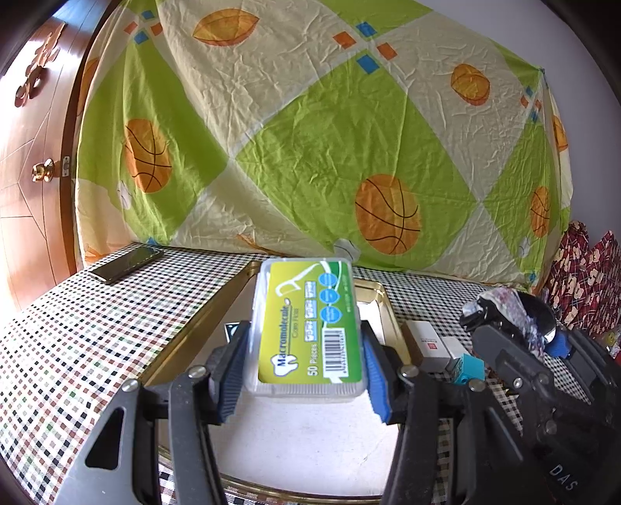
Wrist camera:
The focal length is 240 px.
Which direction, right or left, would you tug the phone to get it nearer the middle of the image? right
Using clock directions with 12 straight ahead, is the gold tray at (190, 342) nearer 3 o'clock or 9 o'clock for someone in front of the camera facing it? 3 o'clock
Which border of the image, right or left, is farther from the gold tray at (190, 342)? right
